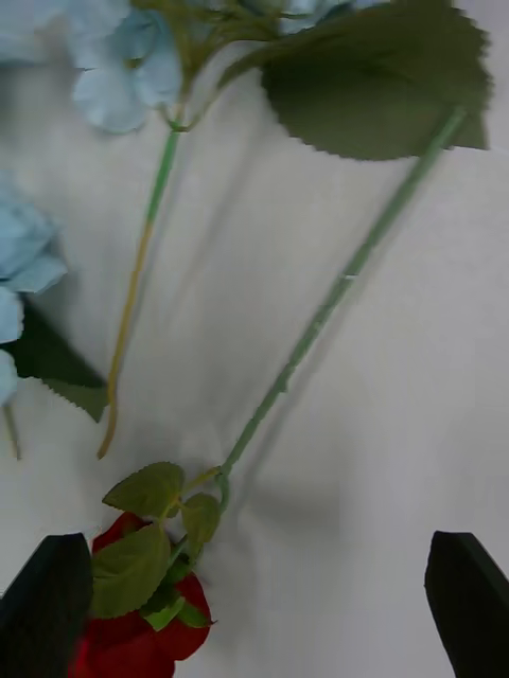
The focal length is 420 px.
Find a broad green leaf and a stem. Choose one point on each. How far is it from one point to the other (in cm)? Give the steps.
Broad green leaf: pixel (204, 519), depth ~ 22.9 cm
Stem: pixel (453, 123), depth ~ 16.4 cm
Difference across the image ~ 21.4 cm
Depth difference = 22.9 - 16.4 = 6.5 cm
Total distance = sqrt(difference across the image**2 + depth difference**2) = sqrt(21.4**2 + 6.5**2) = 22.4 cm
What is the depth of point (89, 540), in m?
0.289
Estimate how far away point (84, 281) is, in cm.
24.1
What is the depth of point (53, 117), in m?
0.224
